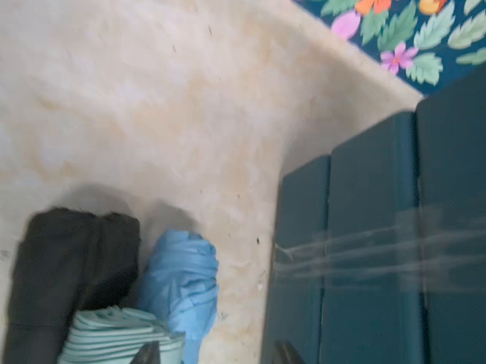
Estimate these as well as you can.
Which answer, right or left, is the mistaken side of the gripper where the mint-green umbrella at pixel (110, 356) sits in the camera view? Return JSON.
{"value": "right"}

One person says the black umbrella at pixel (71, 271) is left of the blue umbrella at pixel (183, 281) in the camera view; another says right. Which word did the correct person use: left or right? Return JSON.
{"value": "left"}

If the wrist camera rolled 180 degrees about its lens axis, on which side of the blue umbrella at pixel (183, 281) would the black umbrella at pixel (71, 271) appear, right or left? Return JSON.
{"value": "right"}

